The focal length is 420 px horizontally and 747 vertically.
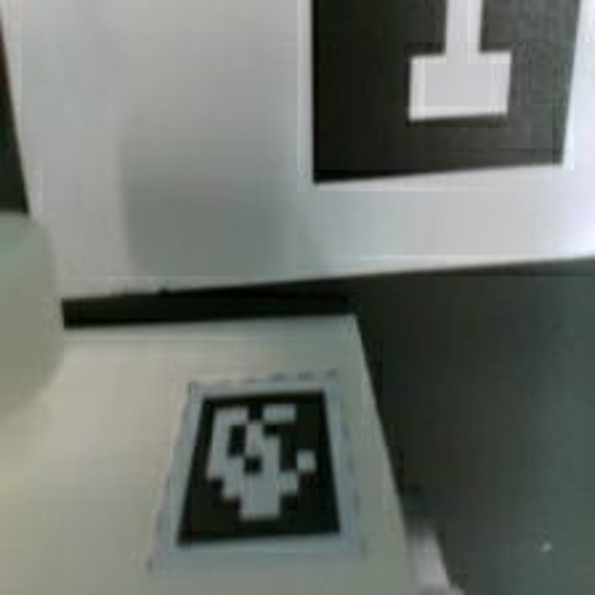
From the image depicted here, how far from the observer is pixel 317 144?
0.077 metres

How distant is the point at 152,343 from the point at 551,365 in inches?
3.23

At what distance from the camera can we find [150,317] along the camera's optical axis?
3.26 inches

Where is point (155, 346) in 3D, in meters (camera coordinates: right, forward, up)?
(-0.028, 0.080, -0.006)

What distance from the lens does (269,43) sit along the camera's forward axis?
7.3 centimetres

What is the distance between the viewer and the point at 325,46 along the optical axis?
0.073 meters

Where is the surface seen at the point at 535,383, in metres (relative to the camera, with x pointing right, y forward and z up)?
(0.050, 0.091, -0.011)

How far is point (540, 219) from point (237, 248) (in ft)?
0.194

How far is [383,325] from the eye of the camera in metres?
0.086

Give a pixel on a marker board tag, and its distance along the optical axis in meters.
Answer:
(452,81), 0.076 meters

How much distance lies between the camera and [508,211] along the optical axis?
82 millimetres

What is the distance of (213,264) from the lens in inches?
3.17

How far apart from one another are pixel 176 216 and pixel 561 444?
0.088 metres

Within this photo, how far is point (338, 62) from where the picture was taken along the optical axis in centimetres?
7.4

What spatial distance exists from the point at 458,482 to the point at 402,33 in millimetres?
57
